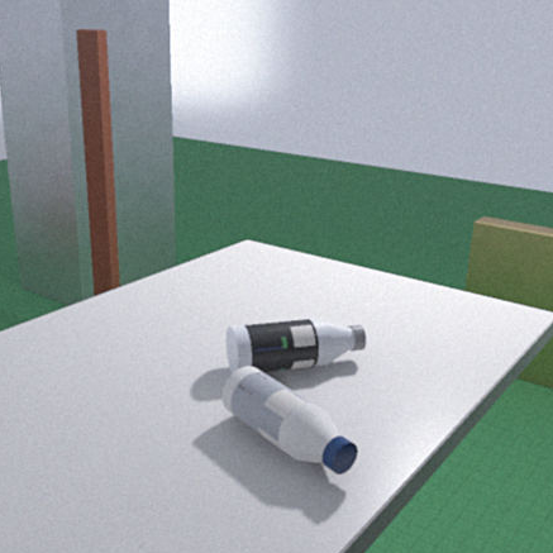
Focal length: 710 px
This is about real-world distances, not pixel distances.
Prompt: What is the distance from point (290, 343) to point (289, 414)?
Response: 6.2 inches

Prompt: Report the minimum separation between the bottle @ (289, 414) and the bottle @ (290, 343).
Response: 1.9 inches

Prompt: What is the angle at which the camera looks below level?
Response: 20°

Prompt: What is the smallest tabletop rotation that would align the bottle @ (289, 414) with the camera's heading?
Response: 40°

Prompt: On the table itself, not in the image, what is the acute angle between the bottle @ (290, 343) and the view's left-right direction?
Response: 18°

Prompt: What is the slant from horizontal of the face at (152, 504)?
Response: 0°

